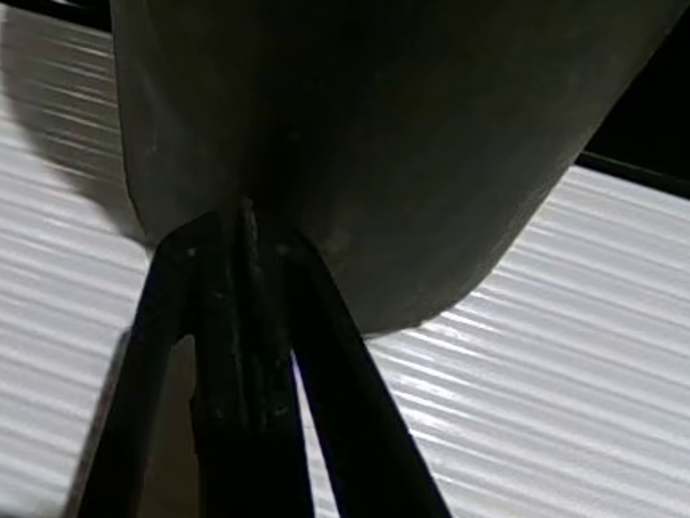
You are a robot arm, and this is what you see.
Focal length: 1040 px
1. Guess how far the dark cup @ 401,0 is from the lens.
Approximately 3.8 inches
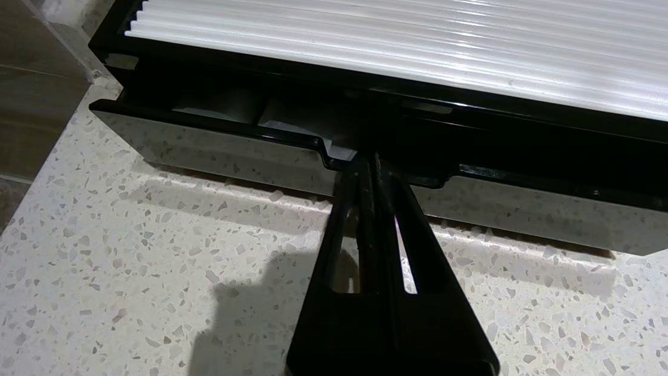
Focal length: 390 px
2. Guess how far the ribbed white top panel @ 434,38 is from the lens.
Approximately 5.2 inches
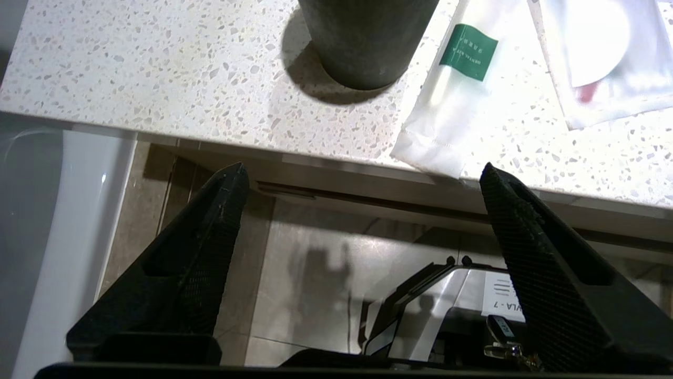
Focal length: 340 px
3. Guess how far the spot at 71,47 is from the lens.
Approximately 8.9 inches
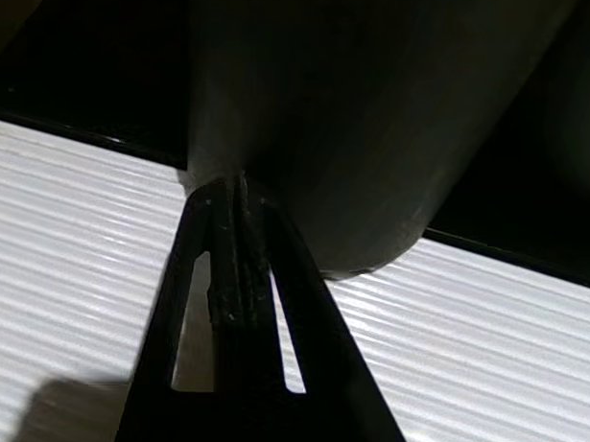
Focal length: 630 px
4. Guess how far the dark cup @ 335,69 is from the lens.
Approximately 3.8 inches
